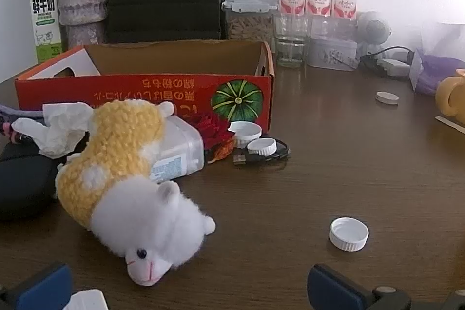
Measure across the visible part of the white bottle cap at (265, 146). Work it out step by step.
Real span: about 3.1 cm
Edge pixels: (247, 146), (277, 146)
Span in the image = 277 - 247 = 30 px
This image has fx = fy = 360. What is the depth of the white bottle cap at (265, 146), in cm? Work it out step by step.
Depth = focal length * real span / span in the image = 360 * 3.1 / 30 = 37.2 cm
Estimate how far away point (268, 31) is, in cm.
72.2
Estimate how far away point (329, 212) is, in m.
0.292
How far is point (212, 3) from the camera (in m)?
0.703
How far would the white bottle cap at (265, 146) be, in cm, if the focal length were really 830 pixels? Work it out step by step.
Depth = focal length * real span / span in the image = 830 * 3.1 / 30 = 85.8 cm
